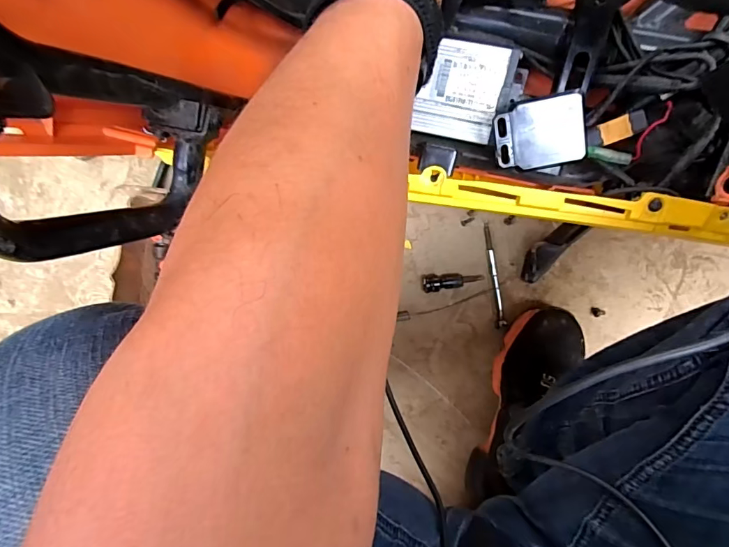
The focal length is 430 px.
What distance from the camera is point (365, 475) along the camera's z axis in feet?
0.37

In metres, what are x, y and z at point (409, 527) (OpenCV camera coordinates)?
(0.029, 0.166, 0.284)

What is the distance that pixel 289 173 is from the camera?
108 mm

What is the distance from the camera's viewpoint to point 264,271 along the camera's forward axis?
89 millimetres

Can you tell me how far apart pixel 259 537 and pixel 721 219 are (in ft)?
1.24

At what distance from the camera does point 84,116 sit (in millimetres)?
272

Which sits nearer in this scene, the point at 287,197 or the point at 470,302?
the point at 287,197

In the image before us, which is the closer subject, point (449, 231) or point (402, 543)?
point (402, 543)

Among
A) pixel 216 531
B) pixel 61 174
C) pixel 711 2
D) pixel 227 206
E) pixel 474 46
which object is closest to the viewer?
pixel 216 531

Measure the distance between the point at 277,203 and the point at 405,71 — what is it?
9.8cm

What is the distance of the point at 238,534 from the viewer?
73mm

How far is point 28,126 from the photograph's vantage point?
24.2 cm

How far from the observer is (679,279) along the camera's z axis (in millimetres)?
559

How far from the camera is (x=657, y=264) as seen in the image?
0.56 metres

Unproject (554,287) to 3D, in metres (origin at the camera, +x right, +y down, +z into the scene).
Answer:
(0.249, 0.018, 0.570)

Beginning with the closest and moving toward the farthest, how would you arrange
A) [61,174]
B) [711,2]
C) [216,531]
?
[216,531] < [711,2] < [61,174]

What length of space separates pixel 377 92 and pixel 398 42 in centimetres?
3.7

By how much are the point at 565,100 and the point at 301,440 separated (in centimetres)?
28.8

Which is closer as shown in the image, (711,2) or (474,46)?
(711,2)

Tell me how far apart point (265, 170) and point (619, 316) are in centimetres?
59.0

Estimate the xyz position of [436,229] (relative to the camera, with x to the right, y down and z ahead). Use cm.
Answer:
(9.3, -5.7, 56.5)

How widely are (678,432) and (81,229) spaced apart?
344 millimetres

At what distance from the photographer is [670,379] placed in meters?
0.29
